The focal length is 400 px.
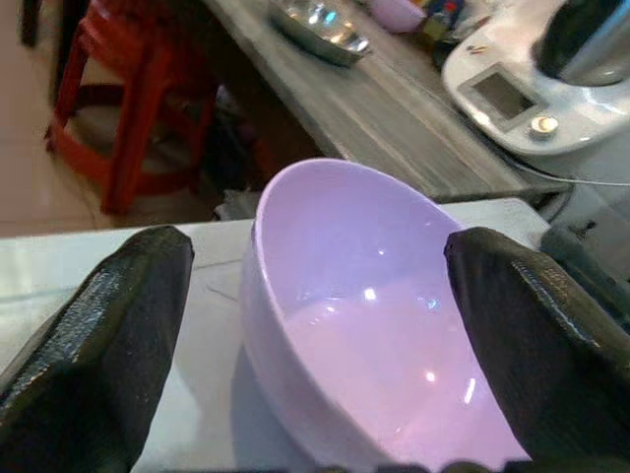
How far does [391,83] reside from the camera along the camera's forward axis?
1.809ft

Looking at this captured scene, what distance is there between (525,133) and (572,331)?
0.629 metres

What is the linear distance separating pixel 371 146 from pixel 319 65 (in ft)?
0.474

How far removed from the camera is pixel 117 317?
0.063 m

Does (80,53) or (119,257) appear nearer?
(119,257)

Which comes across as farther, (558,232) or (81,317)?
(558,232)

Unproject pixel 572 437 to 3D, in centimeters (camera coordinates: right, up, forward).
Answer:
(4.0, -3.2, 6.2)

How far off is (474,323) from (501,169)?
0.503m

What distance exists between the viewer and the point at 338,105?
0.404 metres

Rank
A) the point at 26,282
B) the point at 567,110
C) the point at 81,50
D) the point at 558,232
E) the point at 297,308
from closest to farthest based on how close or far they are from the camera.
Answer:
the point at 26,282 < the point at 297,308 < the point at 558,232 < the point at 567,110 < the point at 81,50

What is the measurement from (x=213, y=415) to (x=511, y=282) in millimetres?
110

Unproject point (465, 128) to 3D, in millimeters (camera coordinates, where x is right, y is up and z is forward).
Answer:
(219, 148, 579)

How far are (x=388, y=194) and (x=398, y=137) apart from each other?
0.823 ft

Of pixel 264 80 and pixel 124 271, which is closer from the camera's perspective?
pixel 124 271

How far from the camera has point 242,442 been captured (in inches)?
5.34

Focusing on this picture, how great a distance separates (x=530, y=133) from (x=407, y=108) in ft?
0.734

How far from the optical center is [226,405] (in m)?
0.141

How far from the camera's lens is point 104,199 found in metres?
1.086

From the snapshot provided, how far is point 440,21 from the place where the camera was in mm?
866

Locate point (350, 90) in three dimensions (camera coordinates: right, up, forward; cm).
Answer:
(4.1, 15.9, 45.2)

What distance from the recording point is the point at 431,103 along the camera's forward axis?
583mm

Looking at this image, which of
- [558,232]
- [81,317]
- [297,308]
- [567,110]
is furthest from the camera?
[567,110]

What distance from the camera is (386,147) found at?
392 mm
